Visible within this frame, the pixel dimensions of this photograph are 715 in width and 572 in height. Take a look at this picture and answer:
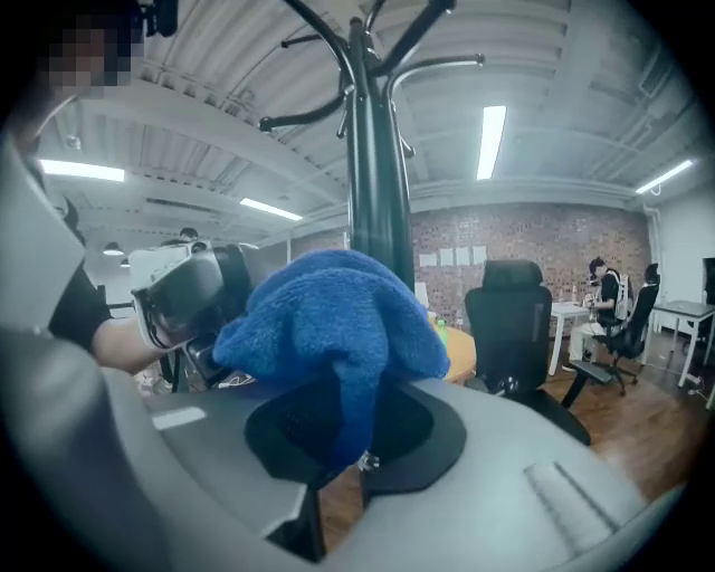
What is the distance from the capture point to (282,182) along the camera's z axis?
8.714 ft

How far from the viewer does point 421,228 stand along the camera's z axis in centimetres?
293.3

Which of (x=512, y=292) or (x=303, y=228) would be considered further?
(x=303, y=228)

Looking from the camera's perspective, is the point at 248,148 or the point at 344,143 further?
the point at 344,143

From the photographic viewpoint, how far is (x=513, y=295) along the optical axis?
28.13 inches

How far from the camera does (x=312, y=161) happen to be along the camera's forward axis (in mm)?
2210

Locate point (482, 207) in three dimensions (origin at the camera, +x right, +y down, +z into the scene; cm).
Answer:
(210.7, -132.5, 241.4)

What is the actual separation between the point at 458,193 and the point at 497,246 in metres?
1.131

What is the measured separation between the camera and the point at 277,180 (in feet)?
8.448

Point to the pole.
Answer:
(378, 191)

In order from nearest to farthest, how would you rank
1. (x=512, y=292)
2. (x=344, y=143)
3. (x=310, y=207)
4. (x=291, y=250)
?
(x=512, y=292), (x=344, y=143), (x=310, y=207), (x=291, y=250)

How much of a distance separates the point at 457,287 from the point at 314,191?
293.7 centimetres

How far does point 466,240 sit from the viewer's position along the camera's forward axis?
2.587 m

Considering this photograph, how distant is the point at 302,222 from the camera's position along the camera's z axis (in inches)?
160.12

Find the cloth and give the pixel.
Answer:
(336,324)

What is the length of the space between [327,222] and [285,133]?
232.7cm

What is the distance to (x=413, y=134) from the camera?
145.9 centimetres

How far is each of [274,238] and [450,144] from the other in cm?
494.5

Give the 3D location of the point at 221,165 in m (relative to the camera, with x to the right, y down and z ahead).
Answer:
(-2.133, -1.807, 1.829)
